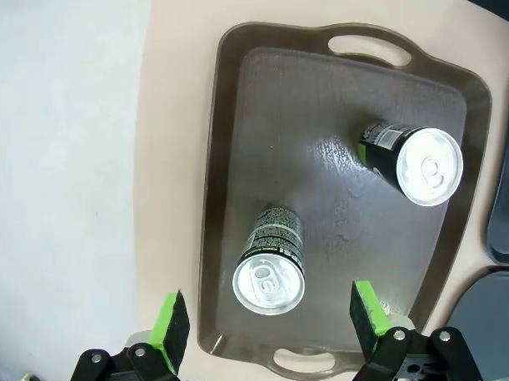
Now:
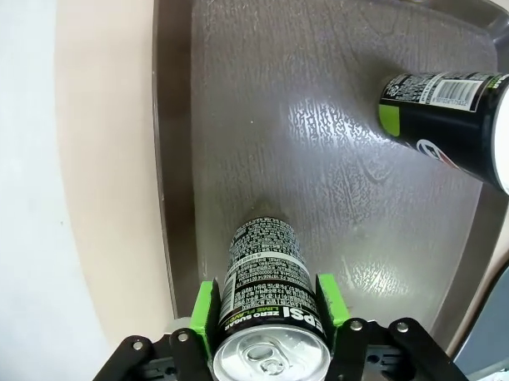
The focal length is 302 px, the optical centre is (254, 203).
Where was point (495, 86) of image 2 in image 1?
[405, 135]
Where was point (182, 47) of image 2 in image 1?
[231, 92]
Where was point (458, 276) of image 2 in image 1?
[424, 284]
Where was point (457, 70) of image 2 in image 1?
[427, 120]
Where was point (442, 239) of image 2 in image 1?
[409, 249]
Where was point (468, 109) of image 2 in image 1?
[390, 148]
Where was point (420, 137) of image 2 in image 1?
[373, 166]
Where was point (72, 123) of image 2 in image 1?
[150, 130]
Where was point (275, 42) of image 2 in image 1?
[292, 95]
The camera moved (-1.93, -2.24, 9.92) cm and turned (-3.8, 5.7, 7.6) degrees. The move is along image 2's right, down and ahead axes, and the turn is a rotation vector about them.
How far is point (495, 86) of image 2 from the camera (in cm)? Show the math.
Same point in image 1: (405, 135)
Lens distortion: too large to triangulate
Depth by eye: about 8.3 cm
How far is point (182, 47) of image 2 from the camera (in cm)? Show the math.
Same point in image 1: (231, 92)
Lens distortion: too large to triangulate
Depth by eye: about 16.9 cm
